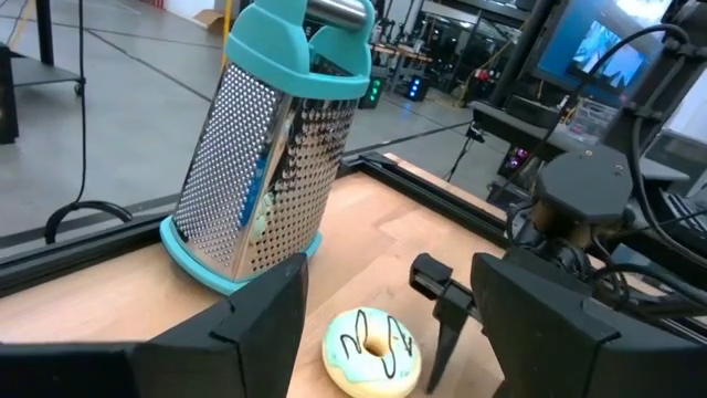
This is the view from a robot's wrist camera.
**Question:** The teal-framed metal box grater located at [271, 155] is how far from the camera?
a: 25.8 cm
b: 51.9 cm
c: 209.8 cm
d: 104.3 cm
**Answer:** a

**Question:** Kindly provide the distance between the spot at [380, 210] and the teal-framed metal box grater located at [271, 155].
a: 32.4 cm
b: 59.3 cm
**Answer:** a

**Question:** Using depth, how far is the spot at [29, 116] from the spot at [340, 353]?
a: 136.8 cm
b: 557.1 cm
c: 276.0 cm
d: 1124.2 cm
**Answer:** c

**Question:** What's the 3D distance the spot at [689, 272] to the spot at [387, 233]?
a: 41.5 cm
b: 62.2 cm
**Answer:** b

